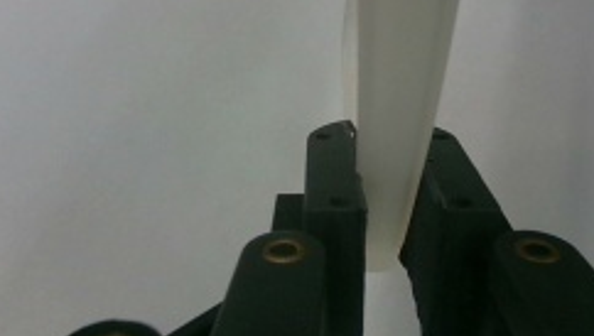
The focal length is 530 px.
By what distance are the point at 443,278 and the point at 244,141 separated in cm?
12.2

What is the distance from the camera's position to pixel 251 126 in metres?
0.193

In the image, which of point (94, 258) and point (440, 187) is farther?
point (94, 258)

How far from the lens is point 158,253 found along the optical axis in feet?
0.564

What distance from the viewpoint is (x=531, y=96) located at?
0.618ft

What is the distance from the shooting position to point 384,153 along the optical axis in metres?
0.079

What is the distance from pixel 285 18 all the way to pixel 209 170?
76 mm

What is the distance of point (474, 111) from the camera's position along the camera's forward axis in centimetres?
18.8

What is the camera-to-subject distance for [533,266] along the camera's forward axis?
6.8 cm

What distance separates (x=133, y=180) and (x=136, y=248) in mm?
25

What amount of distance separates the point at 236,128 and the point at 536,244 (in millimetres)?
135

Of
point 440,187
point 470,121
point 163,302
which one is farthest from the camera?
point 470,121

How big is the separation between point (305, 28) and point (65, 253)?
12.0cm

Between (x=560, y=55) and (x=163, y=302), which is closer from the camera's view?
(x=163, y=302)

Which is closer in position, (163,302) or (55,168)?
(163,302)

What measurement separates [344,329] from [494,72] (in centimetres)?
14.5

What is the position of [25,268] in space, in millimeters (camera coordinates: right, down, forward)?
(-84, 31, 173)

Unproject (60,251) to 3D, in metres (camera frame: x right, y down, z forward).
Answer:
(-0.074, 0.026, 0.175)

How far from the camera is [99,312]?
16.4 cm

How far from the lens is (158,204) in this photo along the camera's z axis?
7.12 inches

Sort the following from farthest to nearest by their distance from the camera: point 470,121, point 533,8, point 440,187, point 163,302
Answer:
point 533,8
point 470,121
point 163,302
point 440,187

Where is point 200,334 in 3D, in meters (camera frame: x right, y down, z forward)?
(-0.012, 0.021, 0.070)

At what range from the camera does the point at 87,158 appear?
0.193 meters
